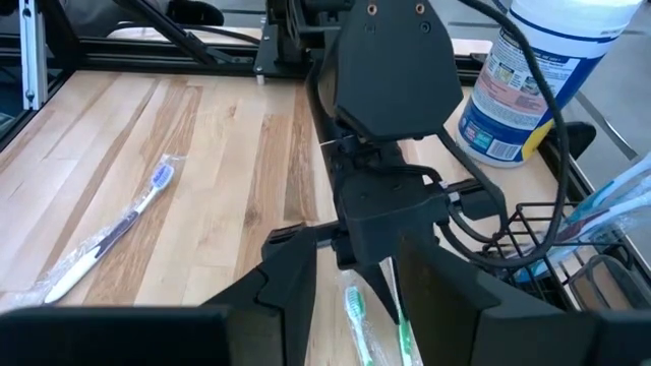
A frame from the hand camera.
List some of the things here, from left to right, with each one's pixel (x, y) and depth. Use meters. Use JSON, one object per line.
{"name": "blue toothbrush", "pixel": [164, 174], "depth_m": 0.388}
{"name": "green toothbrush", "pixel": [355, 306], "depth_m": 0.313}
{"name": "white wipes canister", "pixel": [506, 117], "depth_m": 0.392}

